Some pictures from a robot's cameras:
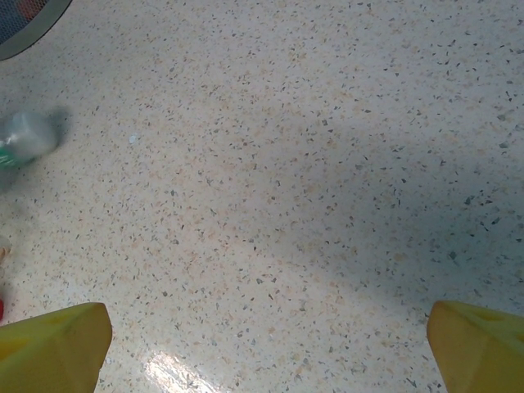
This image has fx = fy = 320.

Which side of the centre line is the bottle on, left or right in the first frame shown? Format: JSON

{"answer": "left"}

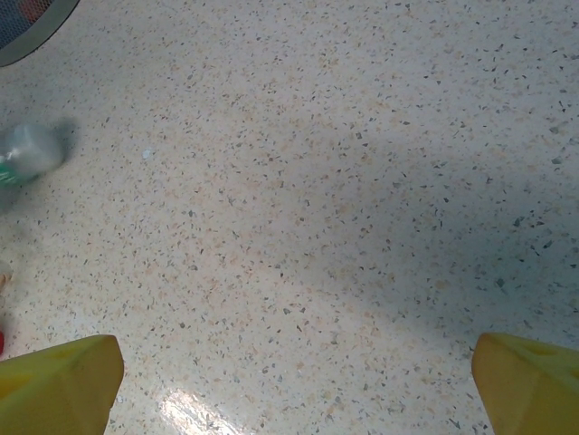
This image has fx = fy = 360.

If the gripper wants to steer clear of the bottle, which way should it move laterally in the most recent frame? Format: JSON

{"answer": "right"}

